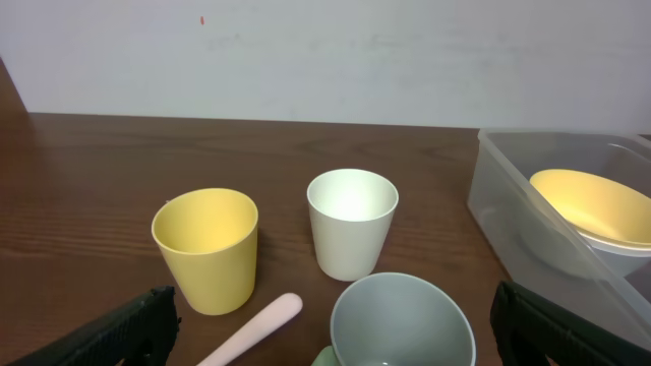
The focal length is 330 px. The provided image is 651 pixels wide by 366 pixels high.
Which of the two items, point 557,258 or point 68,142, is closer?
point 557,258

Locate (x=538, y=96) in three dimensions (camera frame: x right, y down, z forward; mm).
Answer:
(362, -151, 563)

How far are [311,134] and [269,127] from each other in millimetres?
79

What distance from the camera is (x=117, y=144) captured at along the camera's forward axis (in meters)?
0.510

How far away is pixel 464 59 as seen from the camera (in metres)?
0.532

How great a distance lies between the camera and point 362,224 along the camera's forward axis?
25.1 centimetres

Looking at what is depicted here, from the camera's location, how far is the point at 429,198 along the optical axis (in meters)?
0.421

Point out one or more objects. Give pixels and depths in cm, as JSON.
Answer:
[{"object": "yellow bowl", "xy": [595, 204], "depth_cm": 35.4}]

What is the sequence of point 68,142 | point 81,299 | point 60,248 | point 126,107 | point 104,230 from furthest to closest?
point 126,107 > point 68,142 > point 104,230 > point 60,248 > point 81,299

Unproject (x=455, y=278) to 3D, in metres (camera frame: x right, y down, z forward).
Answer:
(0.122, 0.090, 0.315)

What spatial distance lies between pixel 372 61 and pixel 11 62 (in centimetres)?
60.4

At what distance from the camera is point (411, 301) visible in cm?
20.9

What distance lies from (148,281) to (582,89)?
69.5 centimetres

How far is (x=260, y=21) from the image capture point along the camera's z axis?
506mm

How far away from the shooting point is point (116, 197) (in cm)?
40.0

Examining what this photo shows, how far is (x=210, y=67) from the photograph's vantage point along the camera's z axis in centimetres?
54.8

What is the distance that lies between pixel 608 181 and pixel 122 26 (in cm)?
68.7

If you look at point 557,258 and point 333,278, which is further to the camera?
point 333,278
